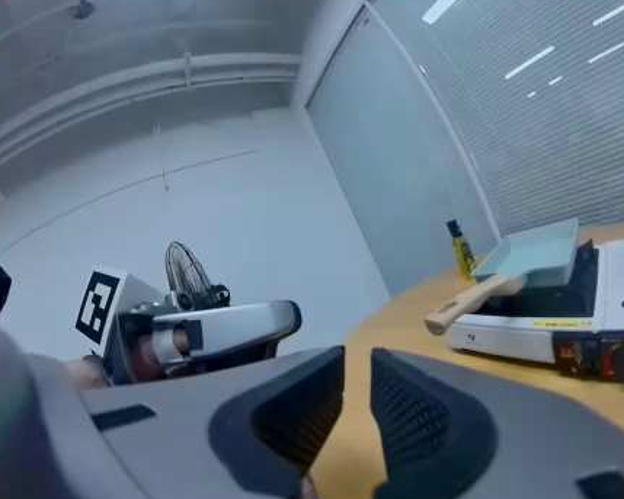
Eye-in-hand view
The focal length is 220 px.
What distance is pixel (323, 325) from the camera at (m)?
1.743
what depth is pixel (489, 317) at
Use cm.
26.4
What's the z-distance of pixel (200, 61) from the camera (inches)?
54.4
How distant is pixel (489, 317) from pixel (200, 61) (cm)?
228.7
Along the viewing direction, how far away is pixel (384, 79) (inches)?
41.9
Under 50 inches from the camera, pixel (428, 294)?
yes
